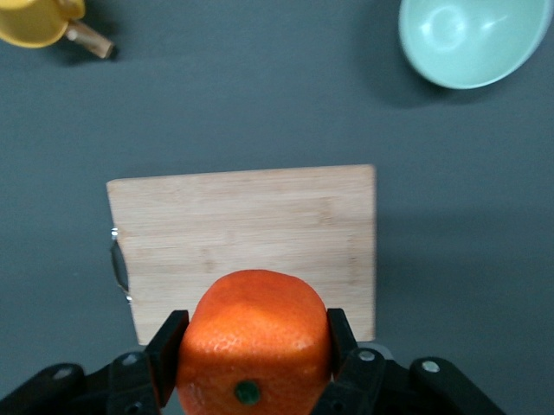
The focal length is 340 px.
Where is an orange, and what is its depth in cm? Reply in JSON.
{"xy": [254, 352], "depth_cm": 12.6}
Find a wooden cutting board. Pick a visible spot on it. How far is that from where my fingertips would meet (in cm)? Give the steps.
Where the fingertips would meet: at (258, 337), depth ≈ 16.4 cm
Wooden cutting board: at (191, 229), depth ≈ 42.8 cm
Forward = object depth - fingertip depth = 42.8 - 16.4 = 26.4 cm
Right of the fingertips ≈ -10.2 cm
Down from the fingertips ≈ -3.9 cm
Straight-line distance = √(forward² + right² + down²) = √(26.4² + (-10.2)² + (-3.9)²) = 28.6 cm
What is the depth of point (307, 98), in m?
0.393
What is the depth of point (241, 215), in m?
0.419
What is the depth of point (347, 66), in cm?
38.2
